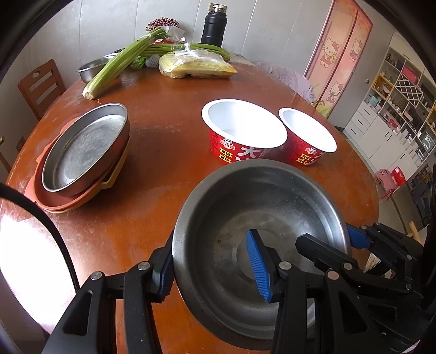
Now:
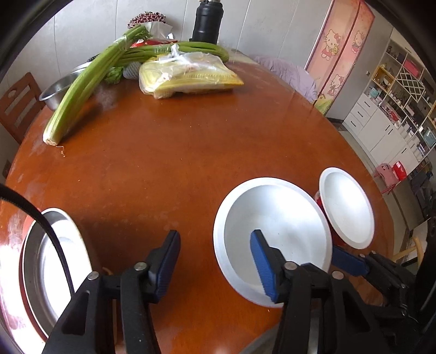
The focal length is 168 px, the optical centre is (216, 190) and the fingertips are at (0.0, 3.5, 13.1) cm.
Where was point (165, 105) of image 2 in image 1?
[178, 83]
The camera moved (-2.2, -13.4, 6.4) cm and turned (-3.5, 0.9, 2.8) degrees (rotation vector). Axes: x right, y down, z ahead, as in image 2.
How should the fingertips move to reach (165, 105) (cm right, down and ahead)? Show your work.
Same point in image 1: (178, 83)
Lens distortion: too large to triangulate
Depth ~ 27.0 cm
Right of the camera ~ -9.4 cm
Down from the camera ~ -15.7 cm
From the fingertips = (right, down, depth) - fingertips = (-9.4, -15.7, 27.0) - (0.0, 3.5, 13.1) = (-9.4, -19.2, 13.9) cm
Between the fingers? no
